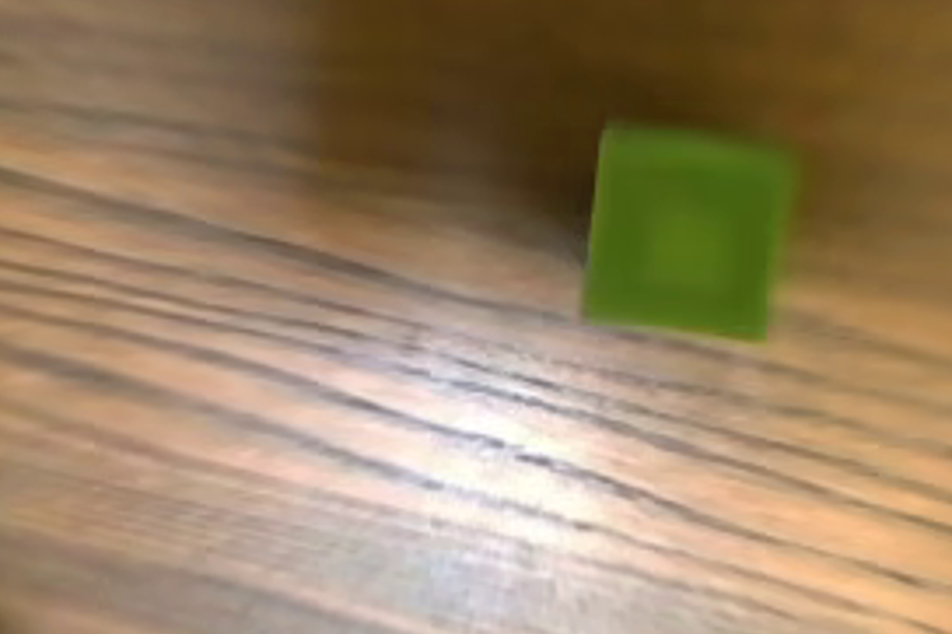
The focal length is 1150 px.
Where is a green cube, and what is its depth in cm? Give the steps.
Pixel: (687, 229)
Edge pixels: (679, 330), (702, 131)
Apparent size = sqrt((702 - 679)^2 + (330 - 131)^2) = 200 px
Physical size ≈ 2.8 cm
Distance from the camera = focal length * physical size / apparent size = 1150 * 2.8 / 200 = 16.1 cm
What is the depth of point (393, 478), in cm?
19.6
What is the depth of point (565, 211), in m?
0.188
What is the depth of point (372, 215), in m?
0.193
